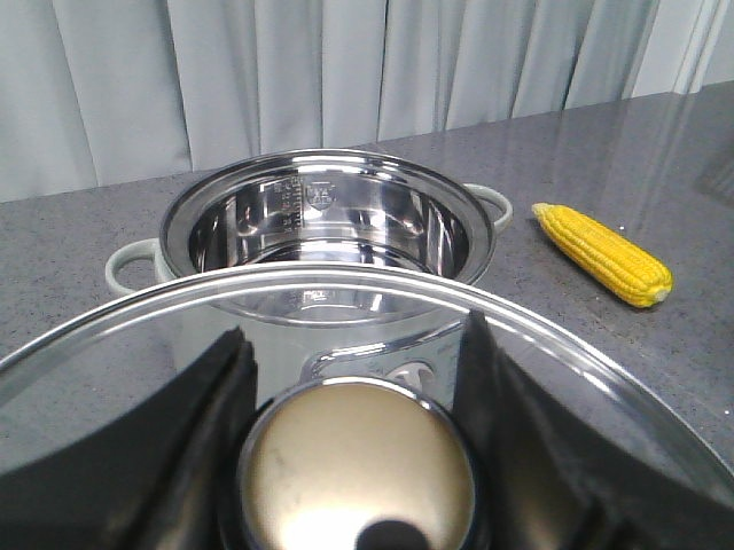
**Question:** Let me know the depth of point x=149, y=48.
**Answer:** 654 mm

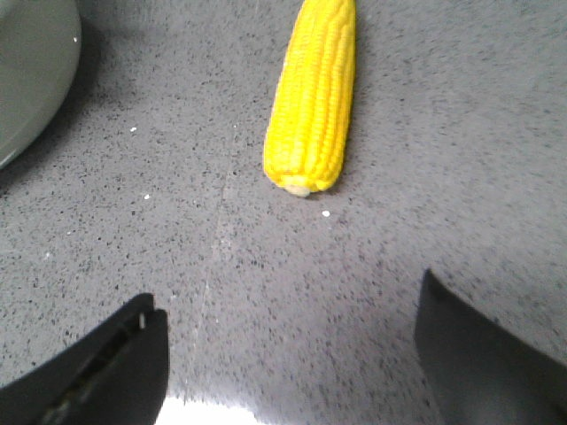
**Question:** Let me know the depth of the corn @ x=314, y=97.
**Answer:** 274 mm

